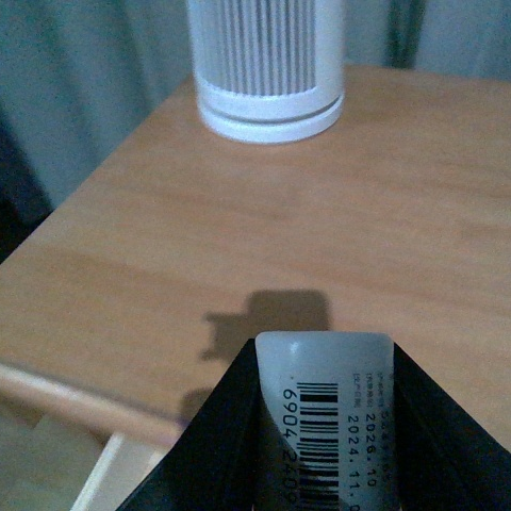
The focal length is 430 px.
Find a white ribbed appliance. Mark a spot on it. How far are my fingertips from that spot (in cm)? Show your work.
Where the fingertips would meet: pixel (315, 355), depth ≈ 10.0 cm
White ribbed appliance: pixel (266, 63), depth ≈ 28.7 cm
Forward = object depth - fingertip depth = 28.7 - 10.0 = 18.7 cm
Right of the fingertips ≈ -1.9 cm
Down from the fingertips ≈ -15.7 cm
Total distance = √(forward² + right² + down²) = √(18.7² + (-1.9)² + (-15.7)²) = 24.5 cm
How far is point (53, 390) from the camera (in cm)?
20.0
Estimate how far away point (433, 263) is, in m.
0.242
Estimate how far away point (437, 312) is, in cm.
21.9
